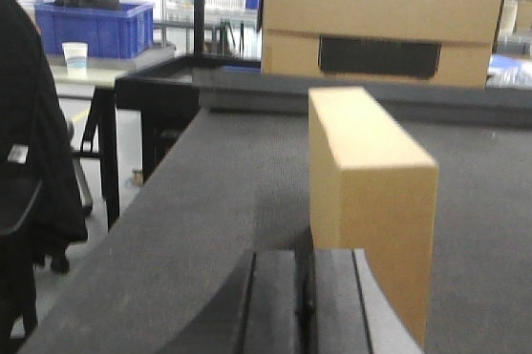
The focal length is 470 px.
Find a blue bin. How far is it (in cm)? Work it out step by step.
Pixel: (113, 33)
Edges: (94, 9), (94, 56)
Size in the image = 56 - 9 = 47 px
Real size ≈ 15.2 cm
Depth = focal length · real size / size in the image = 470 · 15.2 / 47 = 152.0 cm
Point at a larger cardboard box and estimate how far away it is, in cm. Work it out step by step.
Pixel: (406, 13)
Edges: (263, 17), (496, 32)
Size in the image = √((496 - 263)² + (32 - 17)²) = 233 px
Real size ≈ 46.7 cm
Depth = focal length · real size / size in the image = 470 · 46.7 / 233 = 94.2 cm
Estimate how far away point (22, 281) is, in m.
0.860
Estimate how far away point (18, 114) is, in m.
0.908
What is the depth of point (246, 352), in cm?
8.1
